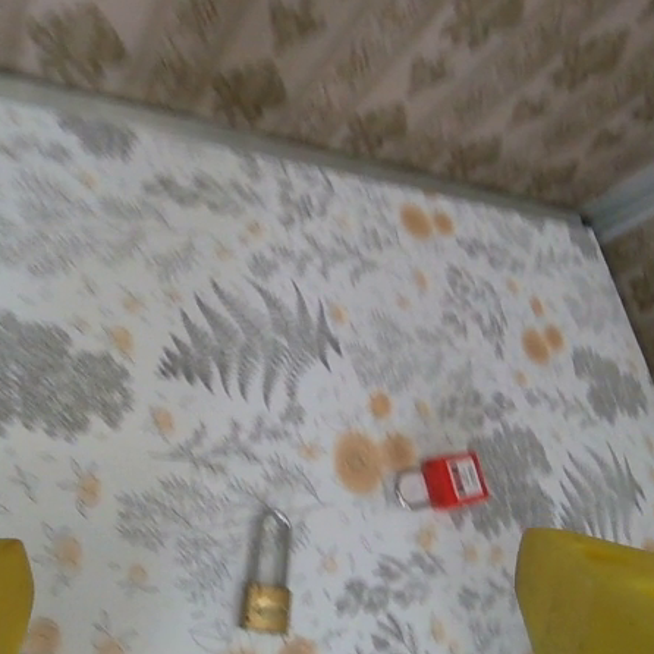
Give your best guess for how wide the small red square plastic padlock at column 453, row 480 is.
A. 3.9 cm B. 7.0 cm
A

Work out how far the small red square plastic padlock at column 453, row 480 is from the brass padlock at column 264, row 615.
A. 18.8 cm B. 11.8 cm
A

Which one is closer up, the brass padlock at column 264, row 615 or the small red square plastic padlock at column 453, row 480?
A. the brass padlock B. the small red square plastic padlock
A

